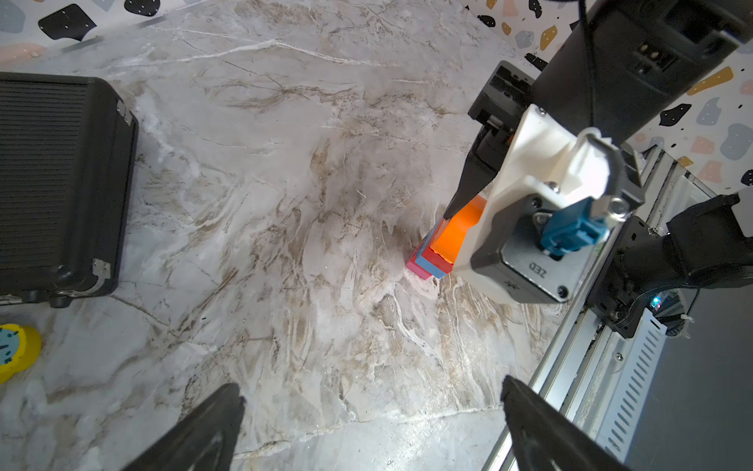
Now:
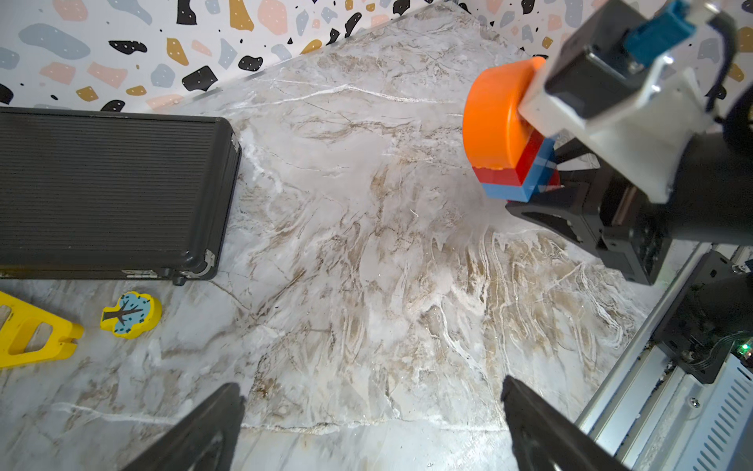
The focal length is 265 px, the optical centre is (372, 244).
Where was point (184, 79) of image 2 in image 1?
[41, 22]
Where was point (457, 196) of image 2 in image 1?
[407, 172]
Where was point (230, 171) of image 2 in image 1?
[121, 151]
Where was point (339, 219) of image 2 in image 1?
[275, 205]
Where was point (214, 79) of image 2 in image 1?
[91, 24]
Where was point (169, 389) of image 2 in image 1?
[63, 440]
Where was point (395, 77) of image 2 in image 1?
[332, 33]
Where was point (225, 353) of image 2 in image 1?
[139, 382]
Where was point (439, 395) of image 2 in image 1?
[396, 389]
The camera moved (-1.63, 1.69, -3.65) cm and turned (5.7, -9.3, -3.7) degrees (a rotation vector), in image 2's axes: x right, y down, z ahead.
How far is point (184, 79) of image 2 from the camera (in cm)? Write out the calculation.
Same point in image 1: (41, 22)
Lens distortion: small, but non-square pixels can throw off triangulation
Depth: about 47.6 cm
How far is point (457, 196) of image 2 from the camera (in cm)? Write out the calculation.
Same point in image 1: (407, 172)
Lens distortion: small
Without the rotation = (407, 172) rotated by (-5.7, 9.3, 3.7) degrees = (455, 201)
Shift in y = 201 - 196 = 5 px, too small to triangulate
Depth: about 42.3 cm
